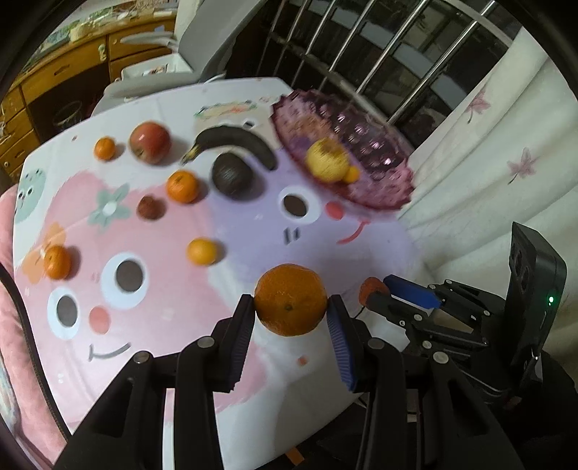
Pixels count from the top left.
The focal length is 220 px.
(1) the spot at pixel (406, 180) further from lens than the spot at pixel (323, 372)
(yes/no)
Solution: yes
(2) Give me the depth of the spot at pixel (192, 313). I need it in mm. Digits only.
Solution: 227
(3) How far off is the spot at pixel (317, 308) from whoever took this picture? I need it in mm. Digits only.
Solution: 110
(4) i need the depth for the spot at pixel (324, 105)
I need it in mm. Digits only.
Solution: 378
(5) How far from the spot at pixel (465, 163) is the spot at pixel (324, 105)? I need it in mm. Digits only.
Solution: 286
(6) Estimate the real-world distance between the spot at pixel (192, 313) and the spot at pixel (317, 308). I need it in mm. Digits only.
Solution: 175
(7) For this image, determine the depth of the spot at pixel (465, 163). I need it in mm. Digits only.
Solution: 250
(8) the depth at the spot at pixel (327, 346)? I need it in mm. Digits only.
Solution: 262
